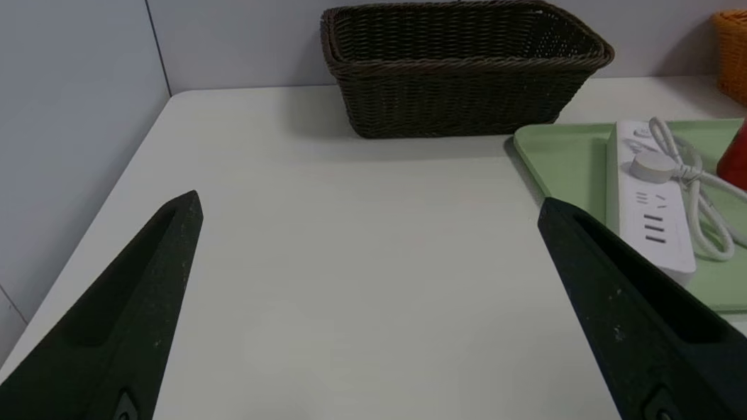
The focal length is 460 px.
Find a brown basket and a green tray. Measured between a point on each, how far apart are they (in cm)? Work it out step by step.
Brown basket: at (458, 67), depth ≈ 43.6 cm
Green tray: at (742, 284), depth ≈ 34.0 cm
Difference across the image ≈ 27.0 cm
Depth difference = 43.6 - 34.0 = 9.6 cm
Total distance = sqrt(difference across the image^2 + depth difference^2) = sqrt(27.0^2 + 9.6^2) = 28.7 cm
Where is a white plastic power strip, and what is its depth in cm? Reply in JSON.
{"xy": [644, 204], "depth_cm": 36.8}
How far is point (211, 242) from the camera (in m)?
0.401
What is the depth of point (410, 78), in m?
0.451
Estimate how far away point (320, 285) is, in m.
0.358
